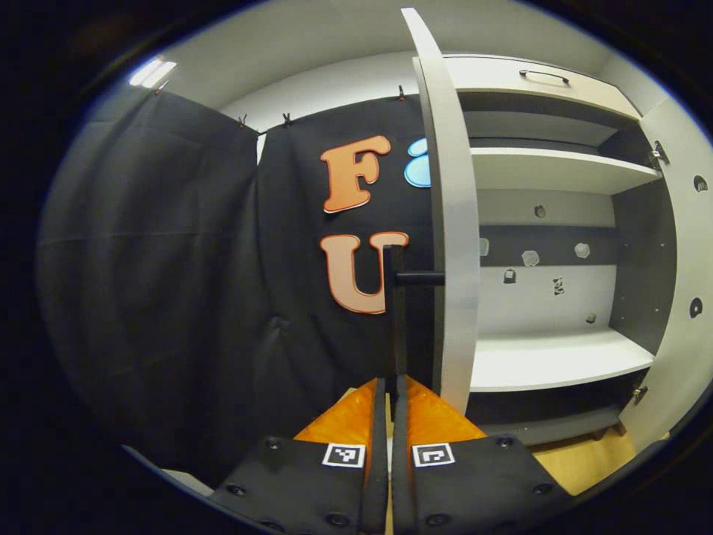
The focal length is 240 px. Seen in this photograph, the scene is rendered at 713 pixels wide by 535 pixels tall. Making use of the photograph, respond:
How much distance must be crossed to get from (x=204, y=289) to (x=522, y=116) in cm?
103.1

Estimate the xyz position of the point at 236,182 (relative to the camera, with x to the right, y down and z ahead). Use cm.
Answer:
(-47.5, -36.8, 78.4)

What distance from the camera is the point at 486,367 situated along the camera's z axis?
410mm

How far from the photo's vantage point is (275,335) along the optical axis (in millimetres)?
853

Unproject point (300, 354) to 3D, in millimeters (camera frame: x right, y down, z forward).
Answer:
(-228, 382, 854)

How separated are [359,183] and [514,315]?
0.587m

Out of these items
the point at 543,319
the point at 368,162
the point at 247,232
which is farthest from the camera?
the point at 247,232

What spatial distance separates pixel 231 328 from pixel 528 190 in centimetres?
101.4

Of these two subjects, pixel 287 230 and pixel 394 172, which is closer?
pixel 394 172

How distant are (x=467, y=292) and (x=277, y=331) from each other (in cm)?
88.7

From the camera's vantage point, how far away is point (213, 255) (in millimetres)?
747

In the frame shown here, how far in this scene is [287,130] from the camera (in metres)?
0.732

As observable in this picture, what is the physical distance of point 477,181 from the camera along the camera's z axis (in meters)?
0.396

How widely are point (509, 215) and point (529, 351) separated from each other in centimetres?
36.5

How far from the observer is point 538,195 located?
0.389m

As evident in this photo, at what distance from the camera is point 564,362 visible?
1.030 feet

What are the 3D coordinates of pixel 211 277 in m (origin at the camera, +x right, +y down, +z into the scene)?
(-0.522, 0.038, 0.735)

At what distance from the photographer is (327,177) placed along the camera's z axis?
2.190 ft

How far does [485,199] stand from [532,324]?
392 mm

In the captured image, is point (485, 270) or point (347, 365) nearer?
point (485, 270)

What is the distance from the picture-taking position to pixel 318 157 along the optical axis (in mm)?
677

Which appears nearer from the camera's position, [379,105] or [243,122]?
[379,105]

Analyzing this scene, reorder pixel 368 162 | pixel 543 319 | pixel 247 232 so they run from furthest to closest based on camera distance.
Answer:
pixel 247 232, pixel 368 162, pixel 543 319
